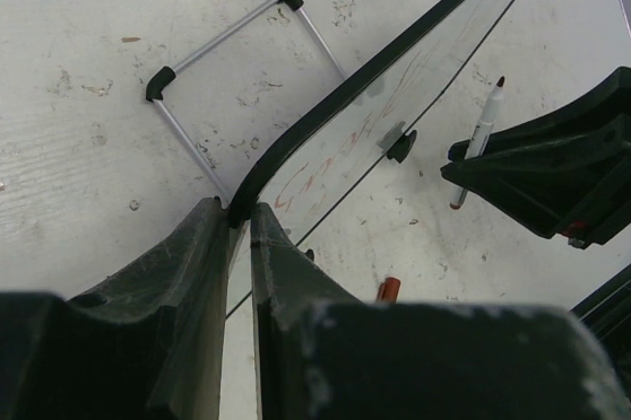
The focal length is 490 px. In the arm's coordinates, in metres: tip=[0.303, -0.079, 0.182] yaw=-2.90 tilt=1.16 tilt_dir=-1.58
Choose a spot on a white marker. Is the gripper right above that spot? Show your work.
White marker: at (477, 148)
Spot straight below the gripper: (106, 231)
Gap right in the image ~ 0.221 m
Gap up in the image ~ 0.059 m
Image right, in the arm's axes = (cos(yaw), sin(yaw)) = (cos(-2.90), sin(-2.90)) = (-0.971, -0.239)
Image up, in the arm's axes = (-sin(yaw), cos(yaw)) = (0.239, -0.971)
Move = gap right * image right + gap up * image up = 0.221 * (-0.971, -0.239) + 0.059 * (0.239, -0.971) = (-0.200, -0.110) m
New position = tip + move = (0.303, -0.079) + (-0.200, -0.110) = (0.103, -0.189) m
Distance to move = sqrt((-0.200)**2 + (-0.110)**2) = 0.228 m
Lined up (within 0.02 m)? 0.228 >= 0.02, so no
